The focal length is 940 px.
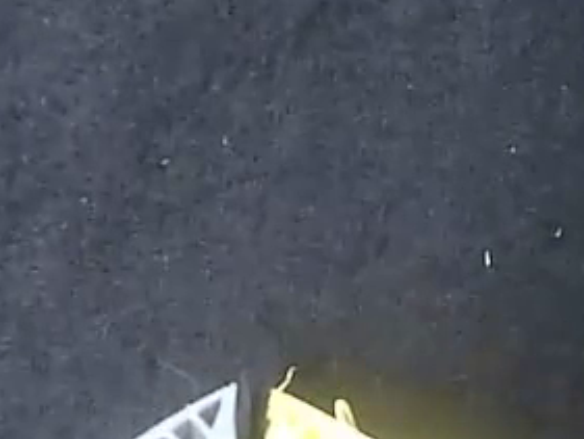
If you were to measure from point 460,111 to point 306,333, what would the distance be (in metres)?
0.039

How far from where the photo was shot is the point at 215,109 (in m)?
0.136

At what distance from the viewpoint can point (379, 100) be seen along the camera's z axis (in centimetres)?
13.7

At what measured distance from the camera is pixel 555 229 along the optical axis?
0.136m

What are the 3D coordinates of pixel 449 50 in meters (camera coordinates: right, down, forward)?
(0.023, -0.025, 0.139)

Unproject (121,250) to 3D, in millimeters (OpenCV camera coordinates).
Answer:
(-24, 4, 133)

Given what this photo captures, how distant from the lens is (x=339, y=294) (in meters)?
0.133

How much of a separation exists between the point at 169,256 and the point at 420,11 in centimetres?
5.1

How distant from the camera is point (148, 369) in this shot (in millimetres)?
131

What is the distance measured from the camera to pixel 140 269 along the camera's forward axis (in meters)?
0.133

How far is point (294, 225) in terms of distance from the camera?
134 millimetres

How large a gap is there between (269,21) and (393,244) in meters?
0.037

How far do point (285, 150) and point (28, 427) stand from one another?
0.052m

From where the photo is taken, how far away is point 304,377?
13.2cm

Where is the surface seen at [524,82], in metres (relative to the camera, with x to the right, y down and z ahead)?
(0.034, -0.020, 0.138)

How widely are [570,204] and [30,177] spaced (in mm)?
77

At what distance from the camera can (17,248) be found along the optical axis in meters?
0.133
